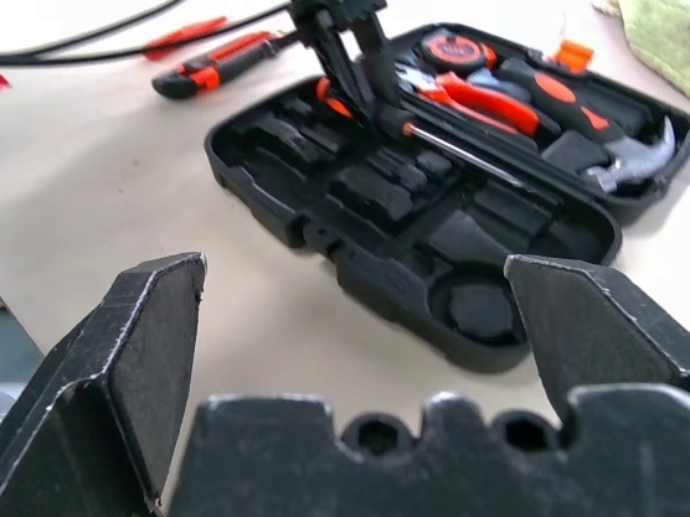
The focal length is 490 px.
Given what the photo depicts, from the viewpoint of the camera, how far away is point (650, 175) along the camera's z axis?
1.040 feet

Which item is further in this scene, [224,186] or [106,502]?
[224,186]

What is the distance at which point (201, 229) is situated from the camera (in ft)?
0.969

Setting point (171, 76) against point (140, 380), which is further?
point (171, 76)

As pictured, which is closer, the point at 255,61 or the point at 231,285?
the point at 231,285

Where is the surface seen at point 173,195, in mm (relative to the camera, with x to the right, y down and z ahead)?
(-112, -41, 315)

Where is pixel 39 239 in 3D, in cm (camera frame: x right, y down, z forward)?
(-18.3, -1.1, 28.5)

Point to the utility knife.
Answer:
(215, 66)

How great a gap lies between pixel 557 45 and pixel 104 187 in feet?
1.397

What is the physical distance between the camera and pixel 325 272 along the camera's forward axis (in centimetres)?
27.9

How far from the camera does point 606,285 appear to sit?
0.074 m

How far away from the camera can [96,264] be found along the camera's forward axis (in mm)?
274

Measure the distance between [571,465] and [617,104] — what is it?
0.403 meters

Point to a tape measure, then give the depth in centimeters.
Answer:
(447,50), 41.8 centimeters

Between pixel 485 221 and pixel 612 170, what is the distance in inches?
3.86

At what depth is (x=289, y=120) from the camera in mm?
349

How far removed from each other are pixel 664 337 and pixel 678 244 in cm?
26.0

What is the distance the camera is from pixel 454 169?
1.053ft

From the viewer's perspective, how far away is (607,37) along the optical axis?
478mm
